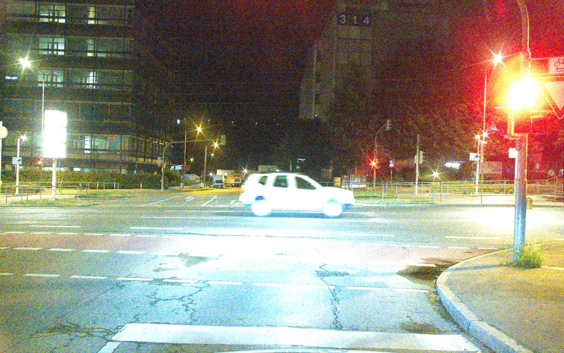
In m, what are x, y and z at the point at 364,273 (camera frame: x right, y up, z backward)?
(1.31, -1.60, -7.94)

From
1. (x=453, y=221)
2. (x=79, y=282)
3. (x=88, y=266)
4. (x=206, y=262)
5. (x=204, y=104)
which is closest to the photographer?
(x=79, y=282)

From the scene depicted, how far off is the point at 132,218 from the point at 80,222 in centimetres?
193

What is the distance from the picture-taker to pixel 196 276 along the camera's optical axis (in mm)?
7299

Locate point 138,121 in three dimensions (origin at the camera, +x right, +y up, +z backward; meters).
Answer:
(-18.56, 6.24, -59.59)

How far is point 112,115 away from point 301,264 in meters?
55.6

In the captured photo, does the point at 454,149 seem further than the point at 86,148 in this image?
No

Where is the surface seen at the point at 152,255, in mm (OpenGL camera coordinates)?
(-2557, -1486, -9067)

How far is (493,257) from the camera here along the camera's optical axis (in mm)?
9645

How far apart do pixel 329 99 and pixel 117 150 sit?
28350 mm

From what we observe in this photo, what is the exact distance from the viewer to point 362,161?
169 feet

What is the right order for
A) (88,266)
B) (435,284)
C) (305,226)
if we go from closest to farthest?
(435,284), (88,266), (305,226)

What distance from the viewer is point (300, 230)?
13.9 meters

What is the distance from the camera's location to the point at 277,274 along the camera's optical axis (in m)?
7.78

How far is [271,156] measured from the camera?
7914cm

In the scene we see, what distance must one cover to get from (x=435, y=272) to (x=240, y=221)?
898cm

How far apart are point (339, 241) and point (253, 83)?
17.5 metres

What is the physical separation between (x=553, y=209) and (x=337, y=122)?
3295 cm

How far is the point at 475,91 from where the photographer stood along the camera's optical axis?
4883 centimetres

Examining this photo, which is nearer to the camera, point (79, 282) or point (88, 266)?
point (79, 282)

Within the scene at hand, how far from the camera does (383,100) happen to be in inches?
2230

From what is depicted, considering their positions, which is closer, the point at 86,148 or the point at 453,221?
the point at 453,221

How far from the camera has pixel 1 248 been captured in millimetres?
9543
